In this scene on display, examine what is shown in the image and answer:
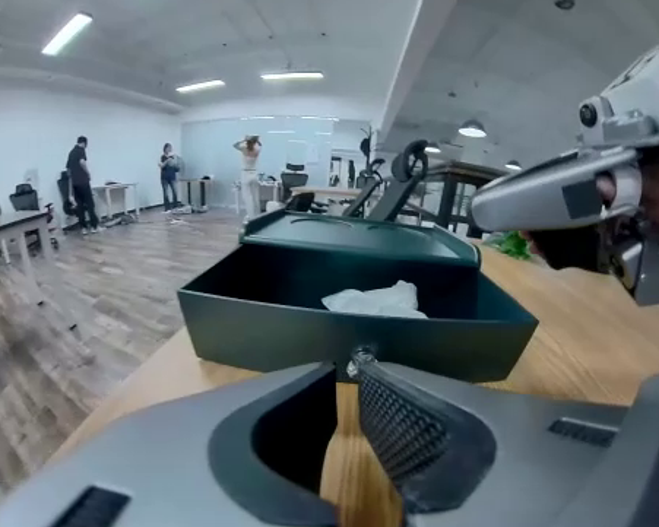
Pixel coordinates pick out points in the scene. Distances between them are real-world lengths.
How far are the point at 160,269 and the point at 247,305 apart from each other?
2508mm

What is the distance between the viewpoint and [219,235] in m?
3.187

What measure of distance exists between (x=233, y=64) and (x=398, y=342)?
6.447m

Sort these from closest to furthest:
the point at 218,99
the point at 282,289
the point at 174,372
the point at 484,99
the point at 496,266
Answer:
the point at 174,372 < the point at 282,289 < the point at 496,266 < the point at 484,99 < the point at 218,99

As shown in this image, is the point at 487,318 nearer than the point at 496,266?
Yes

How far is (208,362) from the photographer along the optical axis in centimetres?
16.7

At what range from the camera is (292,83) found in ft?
14.332

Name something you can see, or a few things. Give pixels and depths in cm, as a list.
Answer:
- box wall [357, 327]: 13.9 cm

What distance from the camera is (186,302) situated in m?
0.147

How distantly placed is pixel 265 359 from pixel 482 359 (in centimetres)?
16.7

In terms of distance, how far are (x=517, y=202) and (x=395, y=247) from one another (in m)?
0.137

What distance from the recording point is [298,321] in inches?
5.61

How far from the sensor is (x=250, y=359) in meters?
0.163

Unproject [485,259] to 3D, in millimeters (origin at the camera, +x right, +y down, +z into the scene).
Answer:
(382, -8, 462)

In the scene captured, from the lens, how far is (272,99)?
15.150 feet

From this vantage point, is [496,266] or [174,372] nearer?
[174,372]

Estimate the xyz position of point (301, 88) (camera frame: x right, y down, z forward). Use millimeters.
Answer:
(-754, -4169, 4409)

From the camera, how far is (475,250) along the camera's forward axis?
0.665 ft
